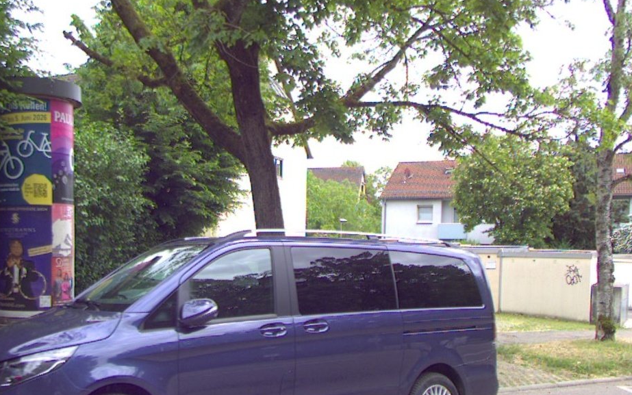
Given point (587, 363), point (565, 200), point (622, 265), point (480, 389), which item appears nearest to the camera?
point (480, 389)

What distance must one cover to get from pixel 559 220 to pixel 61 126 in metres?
37.5

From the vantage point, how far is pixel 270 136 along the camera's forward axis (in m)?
11.3

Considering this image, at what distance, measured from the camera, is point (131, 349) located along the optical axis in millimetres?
4618

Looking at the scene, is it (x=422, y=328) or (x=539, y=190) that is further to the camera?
(x=539, y=190)

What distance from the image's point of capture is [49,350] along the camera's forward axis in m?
4.42

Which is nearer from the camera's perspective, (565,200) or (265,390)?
(265,390)

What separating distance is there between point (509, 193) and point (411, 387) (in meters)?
34.9

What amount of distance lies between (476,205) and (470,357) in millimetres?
37013

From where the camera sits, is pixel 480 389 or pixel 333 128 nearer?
pixel 480 389

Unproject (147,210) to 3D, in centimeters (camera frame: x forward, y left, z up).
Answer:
(2275, 579, -40)

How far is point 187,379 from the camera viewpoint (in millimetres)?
4922

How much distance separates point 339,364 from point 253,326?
99 centimetres

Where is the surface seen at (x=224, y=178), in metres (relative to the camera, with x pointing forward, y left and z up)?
(21.35, 2.93, 0.59)

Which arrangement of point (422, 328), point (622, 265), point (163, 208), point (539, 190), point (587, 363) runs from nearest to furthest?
point (422, 328), point (587, 363), point (163, 208), point (622, 265), point (539, 190)

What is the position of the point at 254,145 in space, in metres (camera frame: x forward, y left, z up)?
(9.19, 0.85, 0.67)

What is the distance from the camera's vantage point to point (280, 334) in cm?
542

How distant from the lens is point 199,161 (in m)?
19.9

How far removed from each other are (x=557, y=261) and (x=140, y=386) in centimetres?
2042

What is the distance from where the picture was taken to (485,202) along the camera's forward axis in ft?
133

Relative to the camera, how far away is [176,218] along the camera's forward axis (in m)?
21.5

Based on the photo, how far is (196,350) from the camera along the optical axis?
4982 millimetres

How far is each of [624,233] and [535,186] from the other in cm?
525
